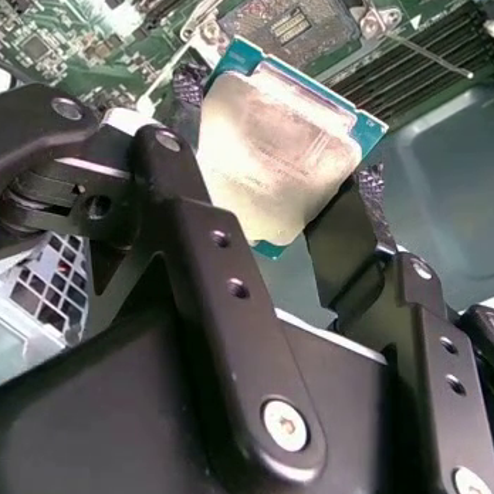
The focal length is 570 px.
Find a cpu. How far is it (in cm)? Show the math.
Pixel: (283, 159)
Edge pixels: (201, 113), (333, 195)
Size in pixels = √((333 − 201)² + (195 − 113)²) = 155 px
Actual size ≈ 4.2 cm
Depth = focal length × actual size / size in pixels = 570 × 4.2 / 155 = 15.4 cm
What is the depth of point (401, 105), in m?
0.322
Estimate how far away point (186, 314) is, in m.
0.075
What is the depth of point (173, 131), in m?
0.116
